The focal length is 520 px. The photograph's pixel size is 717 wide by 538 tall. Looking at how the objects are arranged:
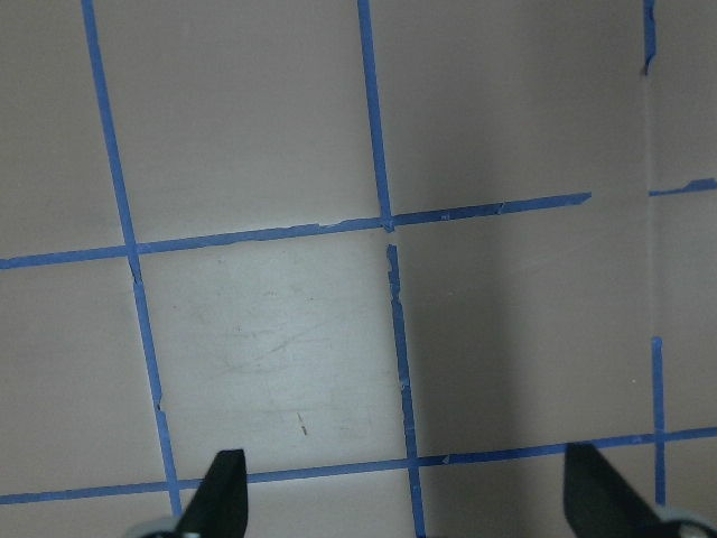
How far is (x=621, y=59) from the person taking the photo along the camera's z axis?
0.45 metres

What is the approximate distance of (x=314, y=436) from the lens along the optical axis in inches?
20.10

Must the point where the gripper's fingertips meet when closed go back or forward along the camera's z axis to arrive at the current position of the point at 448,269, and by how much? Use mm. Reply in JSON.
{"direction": "forward", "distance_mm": 323}

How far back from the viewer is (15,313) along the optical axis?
0.49m

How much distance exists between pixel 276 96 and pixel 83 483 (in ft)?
1.40

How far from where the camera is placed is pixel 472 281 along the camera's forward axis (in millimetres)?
485

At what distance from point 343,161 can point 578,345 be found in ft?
0.92

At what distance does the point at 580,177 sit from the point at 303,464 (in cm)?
38.0

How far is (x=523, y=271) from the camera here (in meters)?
0.48

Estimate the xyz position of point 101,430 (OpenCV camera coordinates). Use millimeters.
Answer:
(-257, 158, 512)

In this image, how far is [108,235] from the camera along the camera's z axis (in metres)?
0.48

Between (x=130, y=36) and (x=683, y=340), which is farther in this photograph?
(x=683, y=340)

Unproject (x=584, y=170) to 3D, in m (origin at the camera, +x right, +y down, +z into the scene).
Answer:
(0.201, -0.090, 0.468)

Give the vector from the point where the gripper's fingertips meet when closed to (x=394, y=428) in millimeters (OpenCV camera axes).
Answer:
(20, 97, 348)

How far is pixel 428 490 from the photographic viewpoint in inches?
20.38

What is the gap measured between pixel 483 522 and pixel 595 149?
1.236 ft

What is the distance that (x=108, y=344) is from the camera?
0.50m

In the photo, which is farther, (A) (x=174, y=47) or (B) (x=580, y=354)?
(B) (x=580, y=354)

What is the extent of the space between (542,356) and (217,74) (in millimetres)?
396

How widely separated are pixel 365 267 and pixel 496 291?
0.12 metres

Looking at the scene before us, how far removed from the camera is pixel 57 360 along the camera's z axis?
0.50 meters

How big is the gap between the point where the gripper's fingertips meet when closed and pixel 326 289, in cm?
33.3

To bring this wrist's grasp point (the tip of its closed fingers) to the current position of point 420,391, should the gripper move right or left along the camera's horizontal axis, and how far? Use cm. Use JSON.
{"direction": "right", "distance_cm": 4.5}

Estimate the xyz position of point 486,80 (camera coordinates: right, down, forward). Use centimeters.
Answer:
(11.0, -16.8, 45.7)
